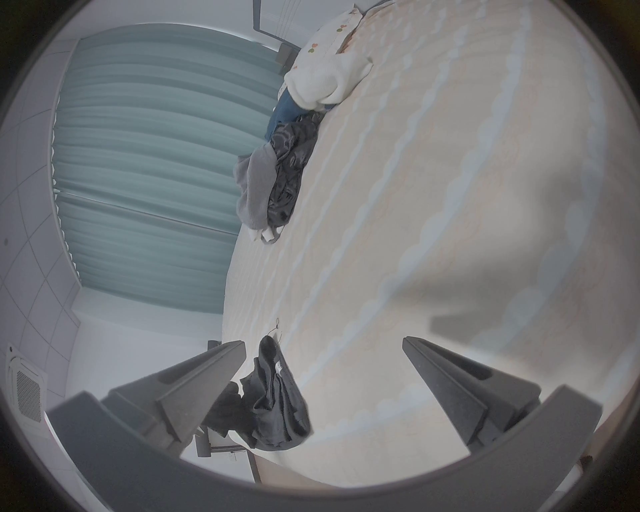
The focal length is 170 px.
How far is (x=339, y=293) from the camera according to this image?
0.184 m

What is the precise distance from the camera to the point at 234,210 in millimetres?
1578

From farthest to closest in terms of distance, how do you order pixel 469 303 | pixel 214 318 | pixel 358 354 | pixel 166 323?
pixel 214 318 > pixel 166 323 > pixel 358 354 > pixel 469 303

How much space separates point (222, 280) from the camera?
2.132m

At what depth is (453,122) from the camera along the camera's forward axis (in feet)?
0.318

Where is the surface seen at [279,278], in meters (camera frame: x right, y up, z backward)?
(-0.083, -0.046, -0.345)

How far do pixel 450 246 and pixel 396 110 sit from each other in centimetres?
17.1

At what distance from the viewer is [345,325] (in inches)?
6.56

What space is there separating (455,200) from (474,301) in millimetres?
68

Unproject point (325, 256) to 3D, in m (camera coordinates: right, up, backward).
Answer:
(0.007, 0.000, -0.221)

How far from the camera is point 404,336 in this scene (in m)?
0.113

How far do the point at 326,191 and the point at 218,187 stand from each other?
1565mm

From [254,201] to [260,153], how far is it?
110mm

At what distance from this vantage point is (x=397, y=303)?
124 mm

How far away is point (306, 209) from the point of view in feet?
0.984

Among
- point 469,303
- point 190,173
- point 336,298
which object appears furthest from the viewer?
point 190,173

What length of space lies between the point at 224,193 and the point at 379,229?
1697 mm

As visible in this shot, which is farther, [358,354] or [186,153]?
[186,153]

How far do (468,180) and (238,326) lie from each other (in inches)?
31.68

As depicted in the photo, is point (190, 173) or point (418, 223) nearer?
point (418, 223)

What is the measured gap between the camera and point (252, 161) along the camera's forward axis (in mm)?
324

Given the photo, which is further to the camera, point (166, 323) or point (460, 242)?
point (166, 323)

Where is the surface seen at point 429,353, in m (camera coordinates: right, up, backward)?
(0.051, -0.045, -0.066)
